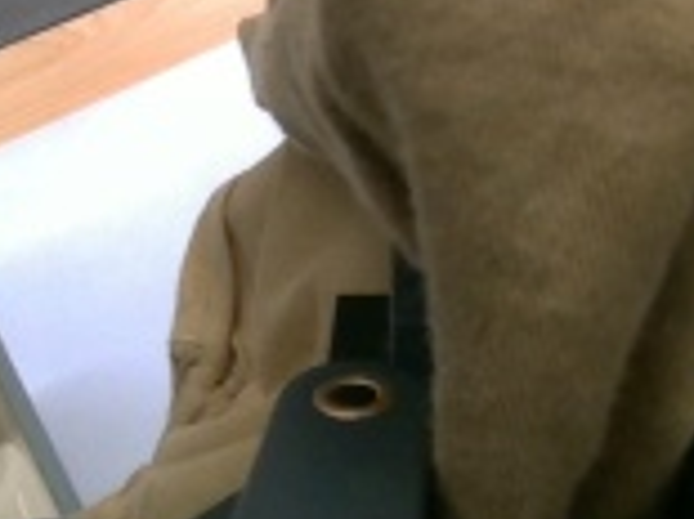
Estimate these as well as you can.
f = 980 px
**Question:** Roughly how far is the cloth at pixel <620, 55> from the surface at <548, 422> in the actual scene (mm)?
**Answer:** 25 mm

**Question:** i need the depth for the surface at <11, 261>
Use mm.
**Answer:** 398 mm

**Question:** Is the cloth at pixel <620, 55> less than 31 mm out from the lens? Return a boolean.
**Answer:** False

